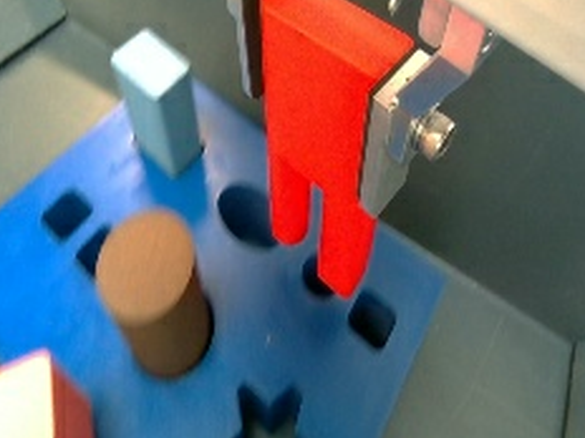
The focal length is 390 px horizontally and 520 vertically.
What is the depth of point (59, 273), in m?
0.213
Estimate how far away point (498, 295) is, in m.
0.278
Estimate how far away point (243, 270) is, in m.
0.221
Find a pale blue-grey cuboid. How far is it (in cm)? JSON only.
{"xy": [157, 96], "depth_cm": 21.0}
